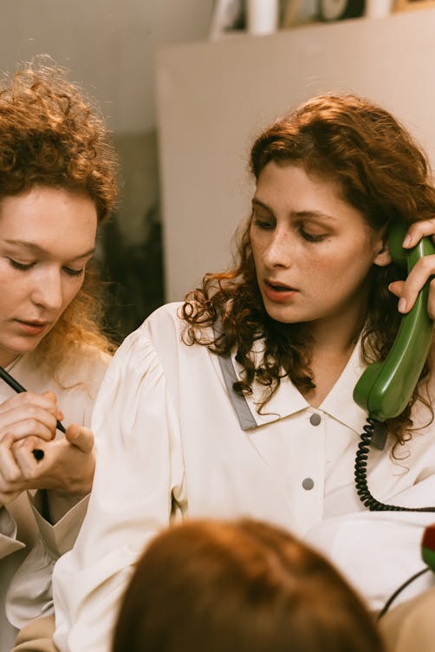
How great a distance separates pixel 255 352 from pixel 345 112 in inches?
14.3

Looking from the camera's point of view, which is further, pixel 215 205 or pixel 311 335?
pixel 215 205

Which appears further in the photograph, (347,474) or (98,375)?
(98,375)

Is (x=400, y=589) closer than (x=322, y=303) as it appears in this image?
Yes

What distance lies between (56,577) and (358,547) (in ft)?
1.24

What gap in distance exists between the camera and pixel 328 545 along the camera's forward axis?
4.07ft

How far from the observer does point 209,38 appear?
301 cm

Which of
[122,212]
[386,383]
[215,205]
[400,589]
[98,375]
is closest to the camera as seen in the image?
[400,589]

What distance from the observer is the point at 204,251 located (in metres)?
2.68

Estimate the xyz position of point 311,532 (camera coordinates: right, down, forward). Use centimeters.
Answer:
(12, 26, 129)

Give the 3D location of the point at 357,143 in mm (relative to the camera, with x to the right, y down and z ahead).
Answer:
(192, -250, 1403)

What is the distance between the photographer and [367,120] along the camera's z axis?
1.45 m

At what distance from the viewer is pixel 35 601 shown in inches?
59.4

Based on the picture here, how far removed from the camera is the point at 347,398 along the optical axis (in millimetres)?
1470

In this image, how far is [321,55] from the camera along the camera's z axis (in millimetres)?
2301

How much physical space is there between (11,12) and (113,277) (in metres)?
1.09

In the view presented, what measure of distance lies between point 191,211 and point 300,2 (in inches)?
23.6

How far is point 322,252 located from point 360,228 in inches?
3.0

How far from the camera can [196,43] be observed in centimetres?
263

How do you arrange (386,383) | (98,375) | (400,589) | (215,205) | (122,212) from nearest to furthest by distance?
(400,589), (386,383), (98,375), (215,205), (122,212)

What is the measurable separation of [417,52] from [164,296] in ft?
4.82

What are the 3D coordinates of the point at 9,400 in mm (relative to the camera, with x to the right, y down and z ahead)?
(-282, 101, 1389)

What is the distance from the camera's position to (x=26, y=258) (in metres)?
1.48
